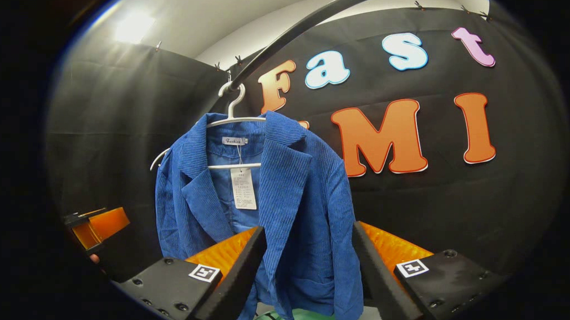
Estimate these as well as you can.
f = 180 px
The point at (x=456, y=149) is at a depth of 41.6 centimetres.
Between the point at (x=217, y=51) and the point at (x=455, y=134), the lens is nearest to the point at (x=455, y=134).
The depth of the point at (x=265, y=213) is 27.3 centimetres.
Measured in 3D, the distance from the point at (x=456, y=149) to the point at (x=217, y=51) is 281.3 centimetres.
